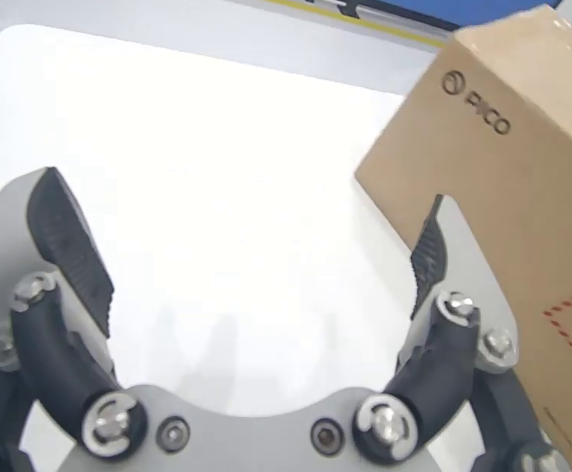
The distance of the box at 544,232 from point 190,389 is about 24.8 cm.
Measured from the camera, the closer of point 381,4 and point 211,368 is point 211,368.
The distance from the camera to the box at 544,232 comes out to 25.3 cm.
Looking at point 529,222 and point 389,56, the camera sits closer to point 529,222.
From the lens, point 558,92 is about 24.6 cm away.
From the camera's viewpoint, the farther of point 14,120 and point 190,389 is point 14,120.
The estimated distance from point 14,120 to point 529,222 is 40.9 cm.
